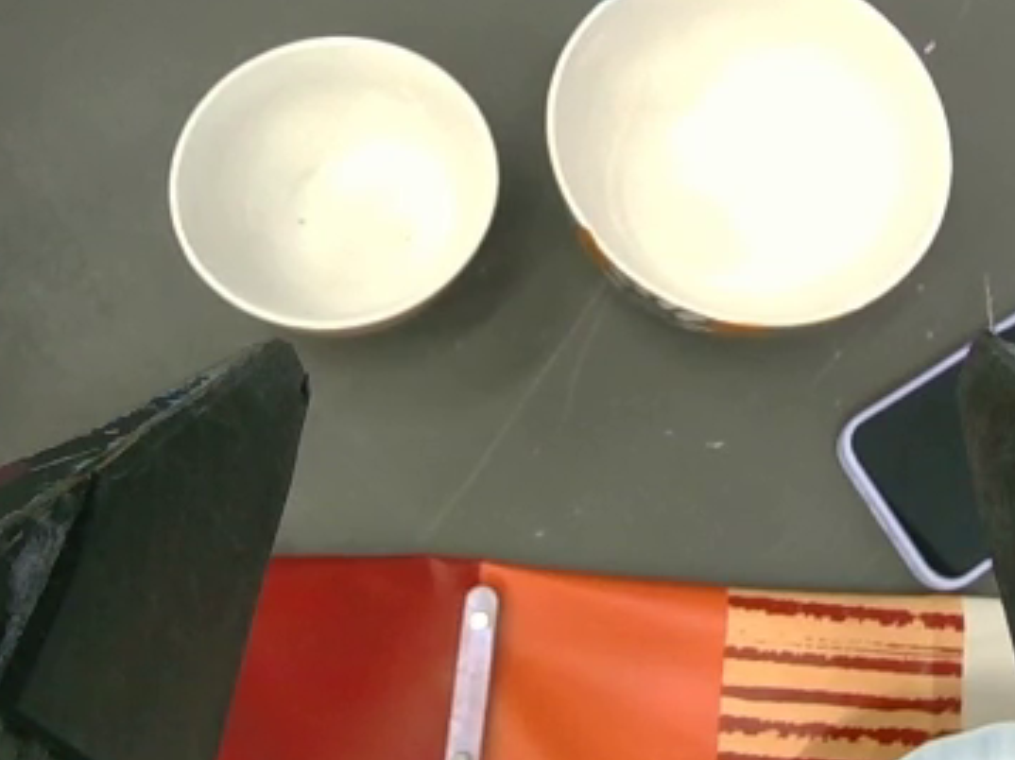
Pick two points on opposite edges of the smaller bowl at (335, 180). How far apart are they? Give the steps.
True span ≈ 11.5 cm
Edge pixels: (222, 295), (444, 72)
Span in the image = √((444 − 222)² + (295 − 72)²) = 315 px
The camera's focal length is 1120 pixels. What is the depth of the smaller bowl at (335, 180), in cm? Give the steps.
Depth = focal length × true span / span in the image = 1120 × 11.5 / 315 = 40.9 cm
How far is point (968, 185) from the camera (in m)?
0.506
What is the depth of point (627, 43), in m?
0.447
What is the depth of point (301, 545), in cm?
40.8
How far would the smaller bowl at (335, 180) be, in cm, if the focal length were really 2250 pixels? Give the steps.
Depth = focal length × true span / span in the image = 2250 × 11.5 / 315 = 82.1 cm
